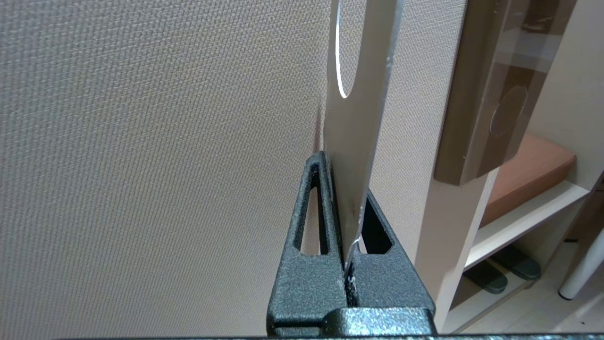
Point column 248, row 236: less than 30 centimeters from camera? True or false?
true
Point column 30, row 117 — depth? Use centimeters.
9.6
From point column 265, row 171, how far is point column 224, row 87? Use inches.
1.8
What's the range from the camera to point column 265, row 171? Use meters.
0.153
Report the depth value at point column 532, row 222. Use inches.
28.6
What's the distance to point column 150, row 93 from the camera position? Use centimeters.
11.0
